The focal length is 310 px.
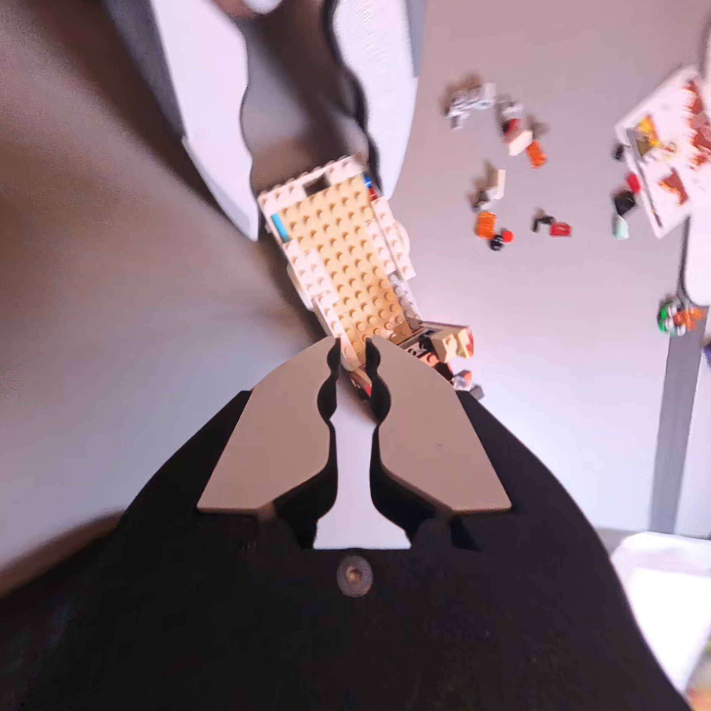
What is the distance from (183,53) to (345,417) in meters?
0.19

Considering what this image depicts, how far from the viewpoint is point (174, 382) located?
0.601ft

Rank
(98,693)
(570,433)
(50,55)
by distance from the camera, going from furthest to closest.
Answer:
(570,433) > (50,55) > (98,693)

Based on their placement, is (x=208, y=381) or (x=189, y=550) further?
(x=208, y=381)

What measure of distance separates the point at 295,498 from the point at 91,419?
0.575ft

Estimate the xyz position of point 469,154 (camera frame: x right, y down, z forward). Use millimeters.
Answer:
(76, -134, 208)

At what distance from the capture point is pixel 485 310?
232mm

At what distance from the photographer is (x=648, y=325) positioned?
279 millimetres

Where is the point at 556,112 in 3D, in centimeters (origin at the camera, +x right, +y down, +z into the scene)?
(14.0, -17.0, 21.9)

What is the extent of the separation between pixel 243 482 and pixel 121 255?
0.16 metres

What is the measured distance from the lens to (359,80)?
0.13 m

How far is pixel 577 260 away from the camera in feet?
0.81

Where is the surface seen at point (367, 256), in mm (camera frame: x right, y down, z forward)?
(7, -58, 182)

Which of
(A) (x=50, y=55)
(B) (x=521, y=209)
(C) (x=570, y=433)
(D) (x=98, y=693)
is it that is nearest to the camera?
(D) (x=98, y=693)

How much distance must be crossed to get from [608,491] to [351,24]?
1.332 ft

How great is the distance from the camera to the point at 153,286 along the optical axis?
172 millimetres

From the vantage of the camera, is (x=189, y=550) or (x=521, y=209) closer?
(x=189, y=550)

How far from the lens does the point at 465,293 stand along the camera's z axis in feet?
0.74

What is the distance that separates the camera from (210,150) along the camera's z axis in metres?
0.13

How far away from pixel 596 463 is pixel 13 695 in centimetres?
44.4

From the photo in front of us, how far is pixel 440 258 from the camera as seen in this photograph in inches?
8.48

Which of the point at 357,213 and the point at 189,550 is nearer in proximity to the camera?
the point at 189,550

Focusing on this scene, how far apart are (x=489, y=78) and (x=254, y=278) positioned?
199 mm
